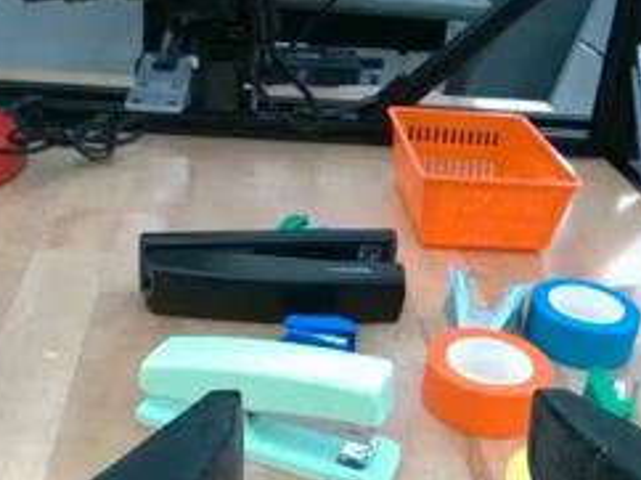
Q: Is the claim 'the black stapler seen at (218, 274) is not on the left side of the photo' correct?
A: no
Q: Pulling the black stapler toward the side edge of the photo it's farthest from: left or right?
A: right
